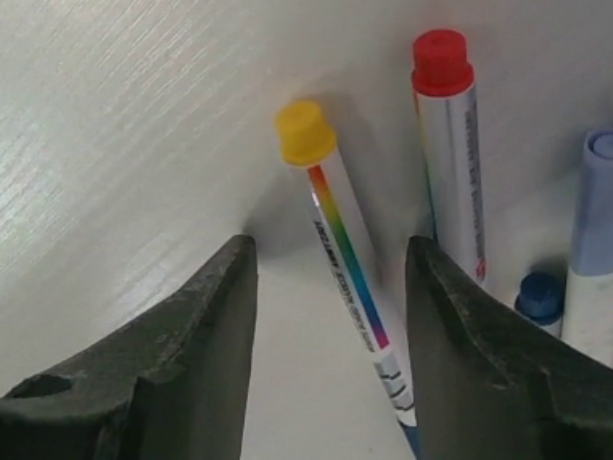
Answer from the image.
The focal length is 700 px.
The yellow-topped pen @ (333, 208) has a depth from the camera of 13.5 centimeters.
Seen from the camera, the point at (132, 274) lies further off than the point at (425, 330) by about 4.6 centimeters.
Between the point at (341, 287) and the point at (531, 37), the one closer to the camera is the point at (531, 37).
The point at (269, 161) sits 13.5 centimeters from the camera.
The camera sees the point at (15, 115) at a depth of 12.8 centimeters.
